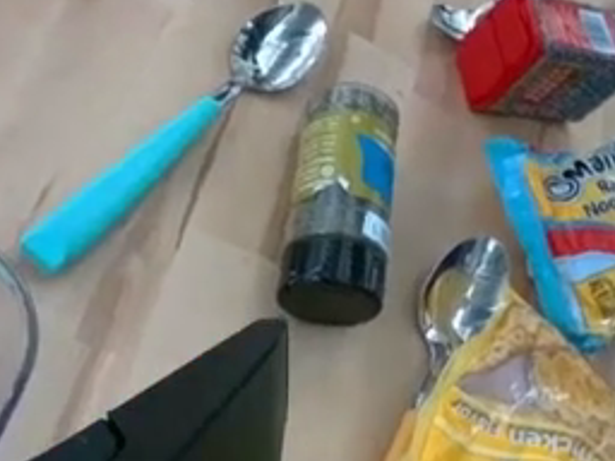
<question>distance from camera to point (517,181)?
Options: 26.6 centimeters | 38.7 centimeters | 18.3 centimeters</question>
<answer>38.7 centimeters</answer>
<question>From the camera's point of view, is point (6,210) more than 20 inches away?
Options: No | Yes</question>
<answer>No</answer>
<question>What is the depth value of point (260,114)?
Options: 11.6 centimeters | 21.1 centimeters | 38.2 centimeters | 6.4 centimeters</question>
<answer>38.2 centimeters</answer>
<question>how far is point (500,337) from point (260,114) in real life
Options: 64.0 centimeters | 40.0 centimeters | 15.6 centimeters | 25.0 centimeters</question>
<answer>15.6 centimeters</answer>
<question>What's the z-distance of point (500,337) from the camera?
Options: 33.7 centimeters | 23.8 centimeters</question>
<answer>33.7 centimeters</answer>
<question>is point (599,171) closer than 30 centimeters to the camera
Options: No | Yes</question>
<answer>No</answer>
